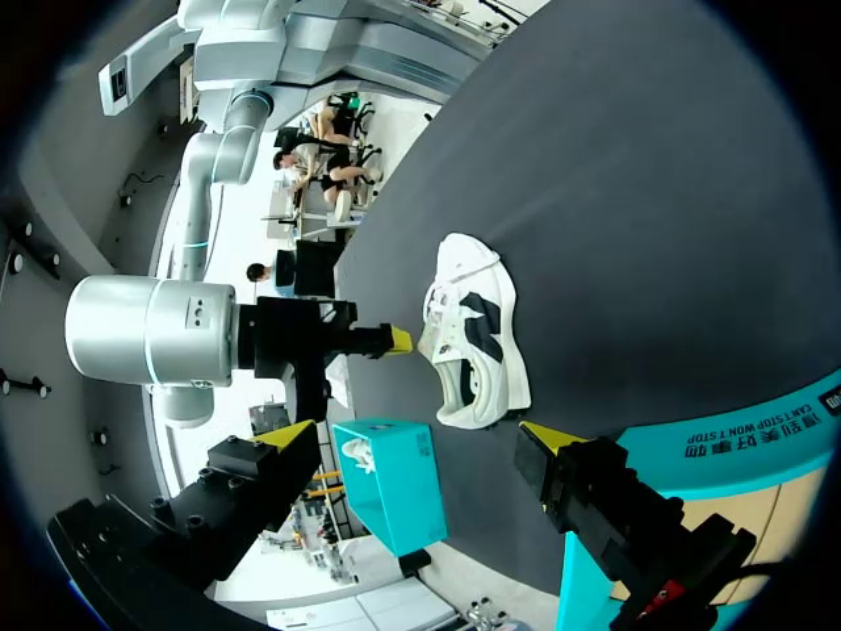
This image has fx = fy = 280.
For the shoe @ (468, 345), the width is 13 cm.
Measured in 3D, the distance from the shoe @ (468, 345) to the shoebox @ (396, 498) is 38 cm.
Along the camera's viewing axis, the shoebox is 49 cm out.
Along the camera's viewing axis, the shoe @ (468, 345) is 33 cm out.
